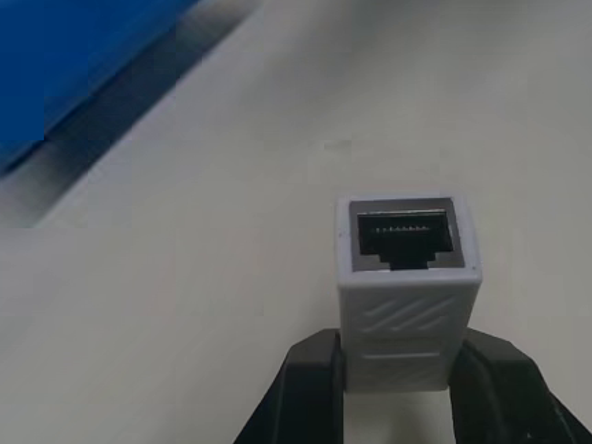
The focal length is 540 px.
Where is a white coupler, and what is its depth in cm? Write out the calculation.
Position in the image: (405, 285)
Edge pixels: (339, 295), (478, 290)
Size in the image = √((478 - 339)² + (295 - 290)²) = 139 px
Real size ≈ 2.0 cm
Distance = focal length × real size / size in the image = 540 × 2.0 / 139 = 7.8 cm
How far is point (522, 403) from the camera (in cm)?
7.2
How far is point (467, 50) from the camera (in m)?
0.21
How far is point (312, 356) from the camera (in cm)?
8.5
